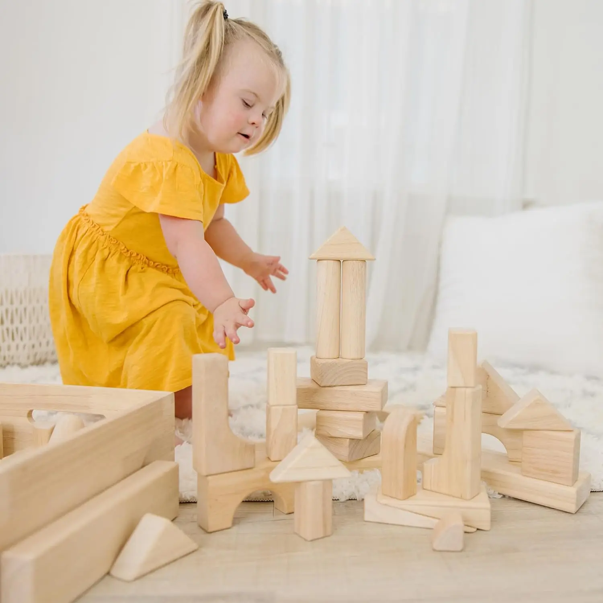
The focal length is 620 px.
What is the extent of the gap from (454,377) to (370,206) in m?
1.05

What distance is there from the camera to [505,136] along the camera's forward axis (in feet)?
5.43

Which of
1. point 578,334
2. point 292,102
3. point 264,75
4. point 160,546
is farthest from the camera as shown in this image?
point 292,102

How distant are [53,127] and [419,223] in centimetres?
103

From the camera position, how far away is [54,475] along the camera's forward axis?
0.51 meters

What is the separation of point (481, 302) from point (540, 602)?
1.00 meters

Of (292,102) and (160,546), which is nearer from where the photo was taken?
(160,546)

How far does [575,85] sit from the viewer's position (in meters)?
1.69

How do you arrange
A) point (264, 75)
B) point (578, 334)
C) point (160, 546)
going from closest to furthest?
point (160, 546)
point (264, 75)
point (578, 334)

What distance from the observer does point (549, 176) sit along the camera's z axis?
68.0 inches

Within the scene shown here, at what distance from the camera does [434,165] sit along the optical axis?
64.6 inches

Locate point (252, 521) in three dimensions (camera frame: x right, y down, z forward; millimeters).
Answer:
(-52, 233, 655)

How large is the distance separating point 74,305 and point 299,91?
2.69 feet

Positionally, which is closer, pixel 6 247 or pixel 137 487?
pixel 137 487

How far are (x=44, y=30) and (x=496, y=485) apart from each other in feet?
5.29

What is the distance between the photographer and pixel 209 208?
114 cm

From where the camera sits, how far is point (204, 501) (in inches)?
24.6

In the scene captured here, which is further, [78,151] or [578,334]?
[78,151]

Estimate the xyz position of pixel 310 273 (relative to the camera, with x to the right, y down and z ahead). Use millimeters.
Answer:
(23, -72, 1630)

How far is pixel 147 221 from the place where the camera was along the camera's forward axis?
1.05 metres

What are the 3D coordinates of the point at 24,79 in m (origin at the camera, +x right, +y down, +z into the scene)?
(-0.75, -0.60, 1.68)

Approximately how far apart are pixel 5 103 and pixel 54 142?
0.57ft

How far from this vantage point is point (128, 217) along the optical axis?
1.05m
